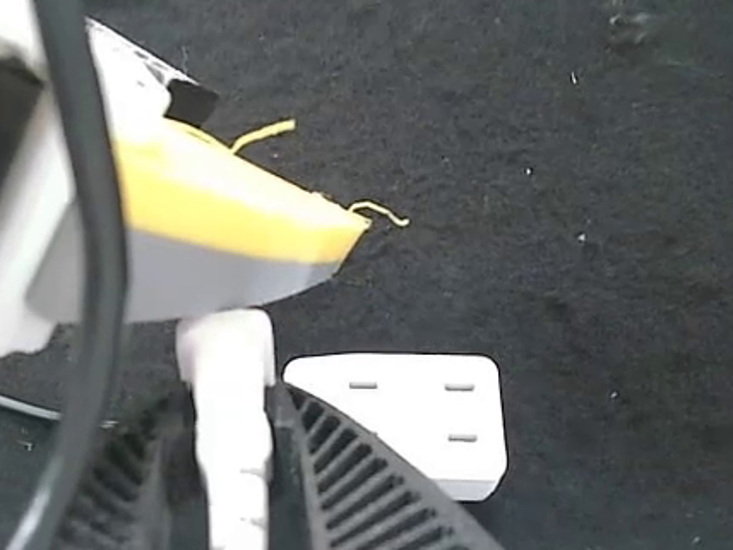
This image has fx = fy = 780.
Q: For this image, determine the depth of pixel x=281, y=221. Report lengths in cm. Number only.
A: 11.7
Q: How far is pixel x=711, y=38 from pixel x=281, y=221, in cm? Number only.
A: 21.3
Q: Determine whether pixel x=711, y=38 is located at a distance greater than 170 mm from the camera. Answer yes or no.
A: Yes
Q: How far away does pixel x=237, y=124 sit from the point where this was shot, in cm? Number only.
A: 23.9
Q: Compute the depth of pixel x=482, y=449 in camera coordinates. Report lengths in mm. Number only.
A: 169
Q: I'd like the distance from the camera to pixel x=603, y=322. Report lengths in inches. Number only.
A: 8.3
